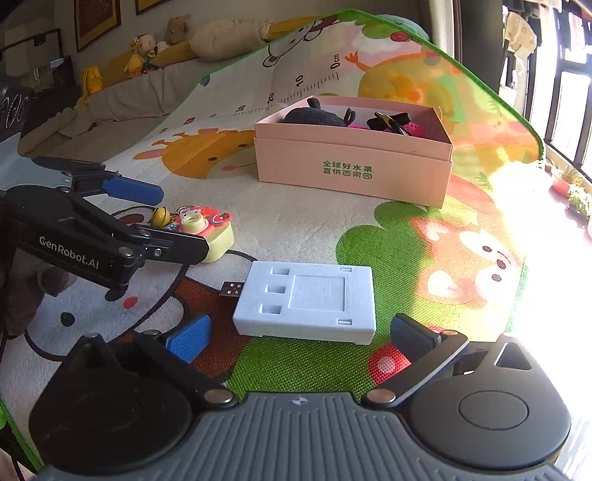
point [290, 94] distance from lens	581 mm
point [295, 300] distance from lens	150 mm
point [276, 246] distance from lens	216 mm
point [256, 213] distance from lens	255 mm
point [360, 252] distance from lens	206 mm
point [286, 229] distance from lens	233 mm
